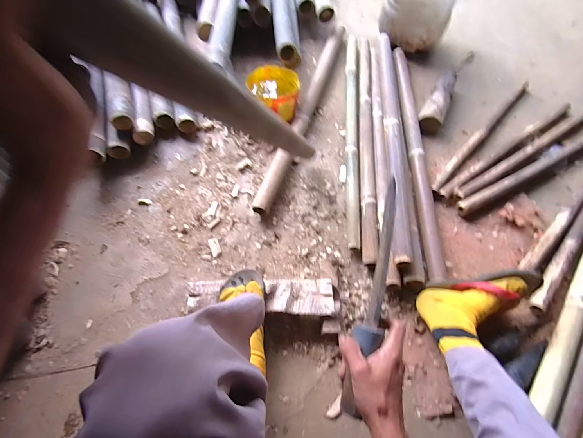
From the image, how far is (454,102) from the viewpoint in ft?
3.305

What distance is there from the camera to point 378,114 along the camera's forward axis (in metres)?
0.894

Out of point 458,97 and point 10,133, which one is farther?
point 458,97

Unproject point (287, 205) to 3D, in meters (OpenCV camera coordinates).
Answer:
(-0.010, -0.036, 0.793)

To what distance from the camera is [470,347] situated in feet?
1.776

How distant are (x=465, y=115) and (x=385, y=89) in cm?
28.4

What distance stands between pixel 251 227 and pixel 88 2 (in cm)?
62.0

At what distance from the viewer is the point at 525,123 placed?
3.104 feet

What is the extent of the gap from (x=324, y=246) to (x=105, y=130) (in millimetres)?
616

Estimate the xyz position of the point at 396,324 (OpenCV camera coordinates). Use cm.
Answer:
(13.5, 13.6, 39.8)

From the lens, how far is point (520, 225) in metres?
0.767

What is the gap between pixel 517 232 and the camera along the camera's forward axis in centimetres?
77.6

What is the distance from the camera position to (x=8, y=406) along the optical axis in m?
0.556

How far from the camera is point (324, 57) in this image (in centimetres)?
100.3

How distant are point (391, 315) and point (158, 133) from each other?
0.746 m

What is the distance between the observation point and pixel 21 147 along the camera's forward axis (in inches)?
6.26

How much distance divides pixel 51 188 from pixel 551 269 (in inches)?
36.10

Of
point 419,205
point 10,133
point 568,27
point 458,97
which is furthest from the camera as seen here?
point 568,27

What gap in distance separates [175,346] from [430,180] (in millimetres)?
773

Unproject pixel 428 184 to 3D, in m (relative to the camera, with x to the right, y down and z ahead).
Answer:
(0.352, -0.089, 0.796)

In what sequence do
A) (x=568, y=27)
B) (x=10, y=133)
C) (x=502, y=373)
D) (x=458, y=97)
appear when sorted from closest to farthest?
1. (x=10, y=133)
2. (x=502, y=373)
3. (x=458, y=97)
4. (x=568, y=27)

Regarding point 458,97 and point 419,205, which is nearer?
point 419,205

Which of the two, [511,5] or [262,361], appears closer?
[262,361]
